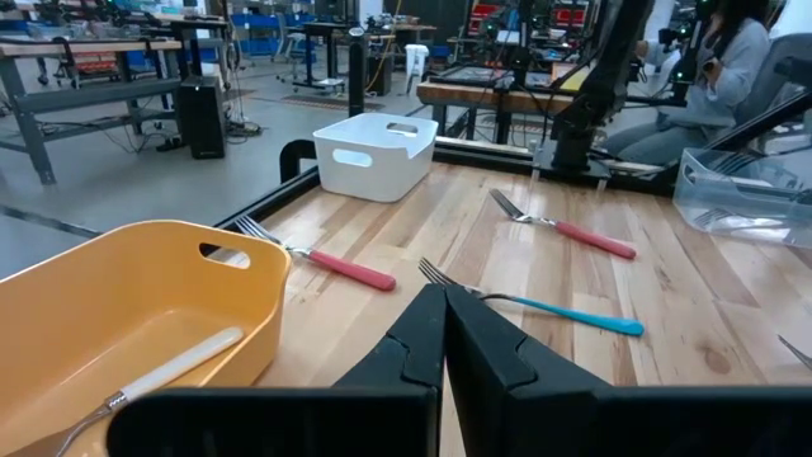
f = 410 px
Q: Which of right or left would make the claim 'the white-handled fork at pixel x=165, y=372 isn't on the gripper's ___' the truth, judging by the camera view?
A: Right.
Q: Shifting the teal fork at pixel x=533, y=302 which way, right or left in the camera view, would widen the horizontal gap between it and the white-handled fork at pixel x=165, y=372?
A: Right.
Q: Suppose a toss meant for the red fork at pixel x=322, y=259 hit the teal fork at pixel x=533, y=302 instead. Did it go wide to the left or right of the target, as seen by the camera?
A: Right.
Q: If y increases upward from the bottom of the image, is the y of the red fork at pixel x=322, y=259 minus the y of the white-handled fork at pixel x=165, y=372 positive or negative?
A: Positive.
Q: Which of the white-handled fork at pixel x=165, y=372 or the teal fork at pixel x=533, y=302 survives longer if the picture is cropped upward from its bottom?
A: The teal fork.
